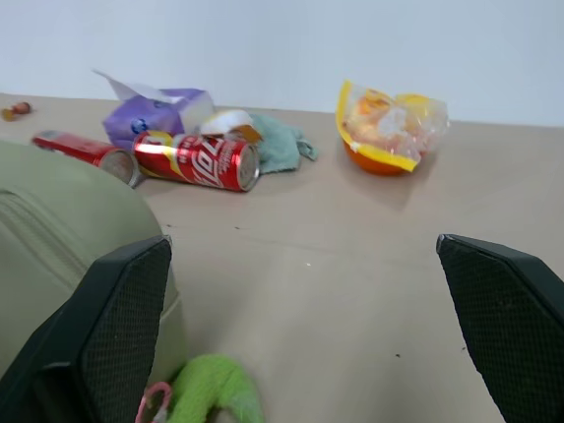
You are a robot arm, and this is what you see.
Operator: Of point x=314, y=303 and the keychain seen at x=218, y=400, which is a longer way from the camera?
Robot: That would be point x=314, y=303.
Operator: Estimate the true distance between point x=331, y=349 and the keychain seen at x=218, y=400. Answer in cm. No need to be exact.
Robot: Roughly 8 cm.
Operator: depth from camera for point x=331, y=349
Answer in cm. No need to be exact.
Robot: Around 24 cm.
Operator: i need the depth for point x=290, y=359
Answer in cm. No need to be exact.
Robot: 24 cm, roughly.
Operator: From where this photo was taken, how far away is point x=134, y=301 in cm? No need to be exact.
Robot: 7 cm or so.
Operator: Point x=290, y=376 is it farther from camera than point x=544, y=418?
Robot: yes
